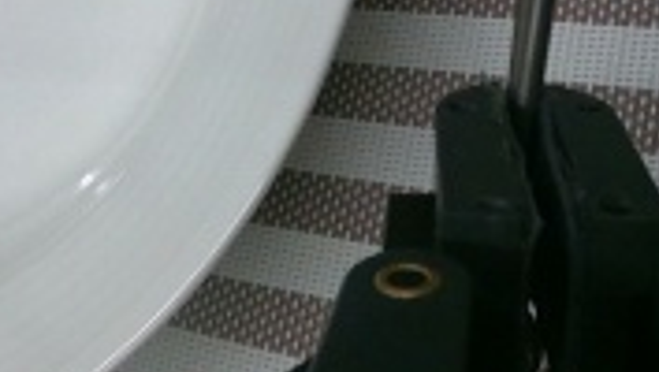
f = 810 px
Query: At what distance from the camera does the spot at 459,53 appear, in inches?
Result: Around 5.9 inches
Query: At what distance from the camera does the spot at 363,5 appear, in inches?
Result: Around 6.3 inches
Query: At what distance from the camera does the spot at 124,72 appear, in inches?
Result: Around 6.8 inches
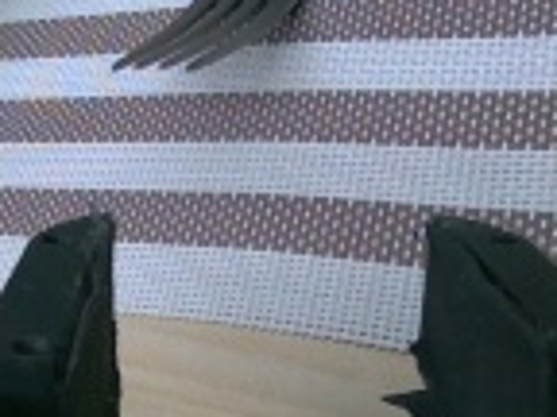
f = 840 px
Query: At what distance from the camera does the spot at 458,353 appear, in inches?
Result: Around 3.7 inches
Query: At what distance from the camera does the spot at 512,333 appear, in inches?
Result: Around 3.2 inches
Query: At what distance from the camera does the spot at 13,333 appear, in inches?
Result: Around 2.9 inches
